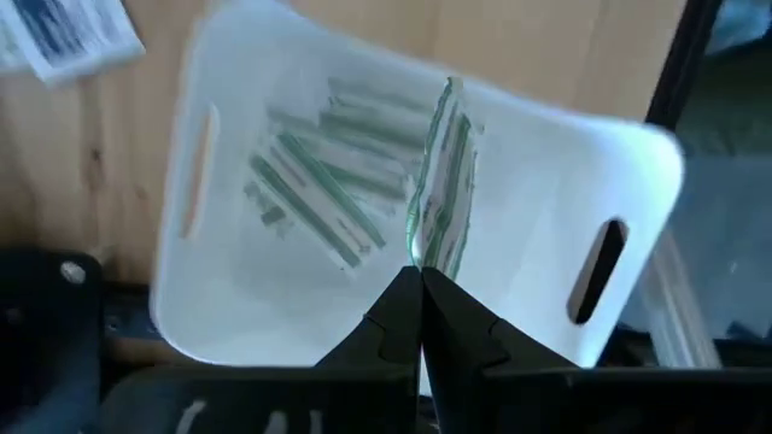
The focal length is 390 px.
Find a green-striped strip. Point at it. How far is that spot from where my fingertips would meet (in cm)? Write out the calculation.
Where the fingertips would meet: pixel (424, 289), depth ≈ 11.0 cm
Green-striped strip: pixel (261, 168), depth ≈ 21.7 cm
Forward = object depth − fingertip depth = 21.7 − 11.0 = 10.7 cm
Right of the fingertips ≈ -8.1 cm
Down from the fingertips ≈ -4.9 cm
Total distance = √(forward² + right² + down²) = √(10.7² + (-8.1)² + (-4.9)²) = 14.3 cm
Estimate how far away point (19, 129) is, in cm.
19.9
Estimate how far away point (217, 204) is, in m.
0.219
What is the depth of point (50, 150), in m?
0.204
